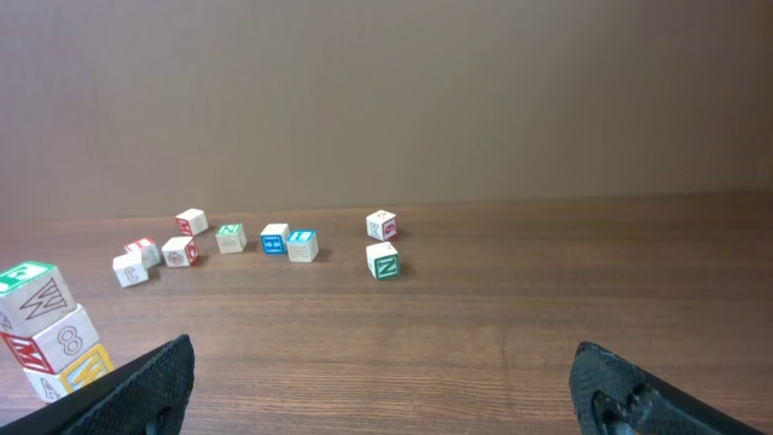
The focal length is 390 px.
the green-faced cube located at (36, 297) vs the top cube located at (382, 221) nearest fingers: the green-faced cube
